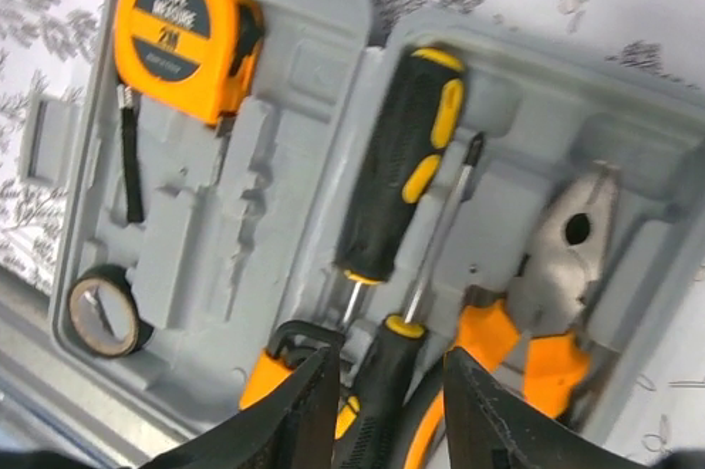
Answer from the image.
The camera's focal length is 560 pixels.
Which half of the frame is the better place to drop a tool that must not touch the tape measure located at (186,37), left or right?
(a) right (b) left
(a) right
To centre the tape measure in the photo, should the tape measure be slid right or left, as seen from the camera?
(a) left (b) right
(b) right
